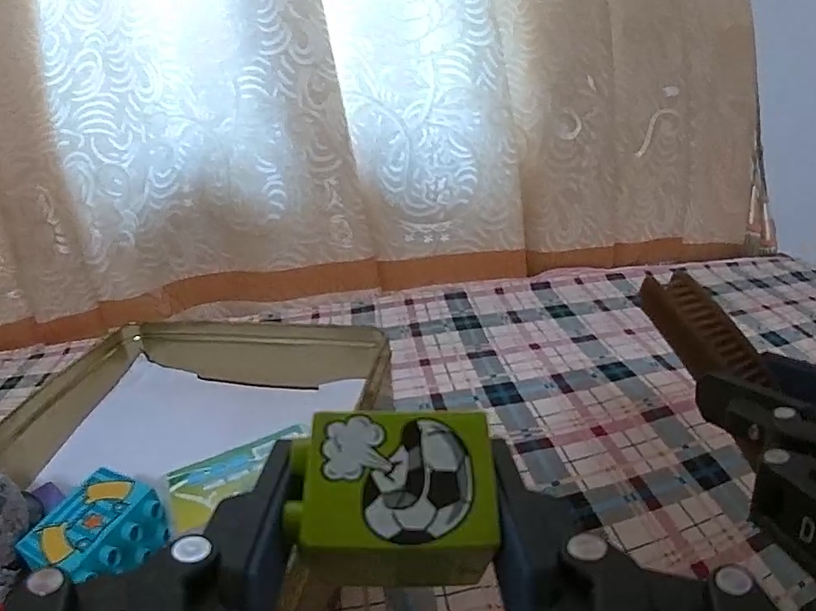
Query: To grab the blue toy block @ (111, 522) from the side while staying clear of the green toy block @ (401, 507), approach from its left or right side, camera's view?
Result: Left
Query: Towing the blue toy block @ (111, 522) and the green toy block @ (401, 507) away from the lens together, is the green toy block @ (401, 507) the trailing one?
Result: Yes
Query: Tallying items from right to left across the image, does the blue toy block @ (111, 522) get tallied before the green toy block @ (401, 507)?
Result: No
